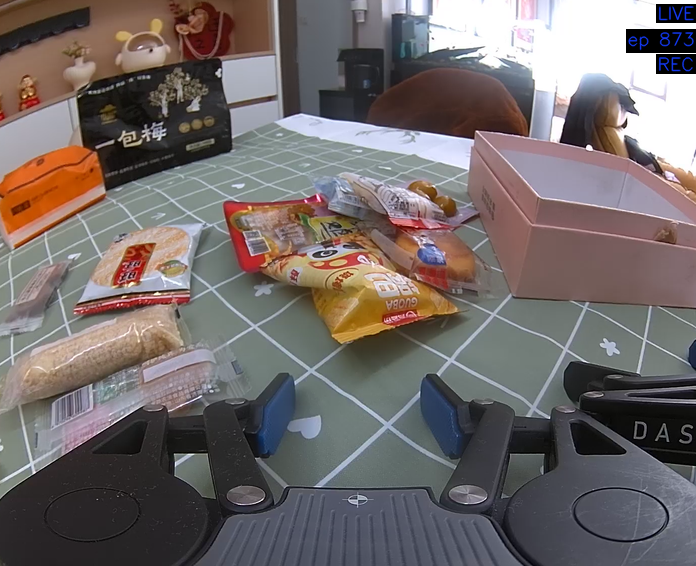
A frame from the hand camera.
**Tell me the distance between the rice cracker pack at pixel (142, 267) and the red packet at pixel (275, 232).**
9.8 centimetres.

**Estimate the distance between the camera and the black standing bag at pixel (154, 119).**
47.0 centimetres.

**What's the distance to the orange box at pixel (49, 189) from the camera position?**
34.2 centimetres.

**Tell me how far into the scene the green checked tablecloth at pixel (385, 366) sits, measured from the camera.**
18.0 centimetres.

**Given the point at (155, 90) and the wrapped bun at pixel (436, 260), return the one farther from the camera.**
The point at (155, 90).

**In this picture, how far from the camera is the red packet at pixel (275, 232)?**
26.2 centimetres.

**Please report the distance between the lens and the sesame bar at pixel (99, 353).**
16.3 centimetres.

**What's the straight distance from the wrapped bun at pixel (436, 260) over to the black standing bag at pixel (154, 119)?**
48.5 centimetres.

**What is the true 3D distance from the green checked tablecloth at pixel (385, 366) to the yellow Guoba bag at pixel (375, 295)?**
3.5 centimetres.

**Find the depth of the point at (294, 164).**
46.7 centimetres.

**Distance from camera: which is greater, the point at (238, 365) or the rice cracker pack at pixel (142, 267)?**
The rice cracker pack at pixel (142, 267).

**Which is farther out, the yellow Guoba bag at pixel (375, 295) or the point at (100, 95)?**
The point at (100, 95).

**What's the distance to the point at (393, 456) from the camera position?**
13.8 centimetres.

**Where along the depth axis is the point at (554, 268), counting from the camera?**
20.7 centimetres.

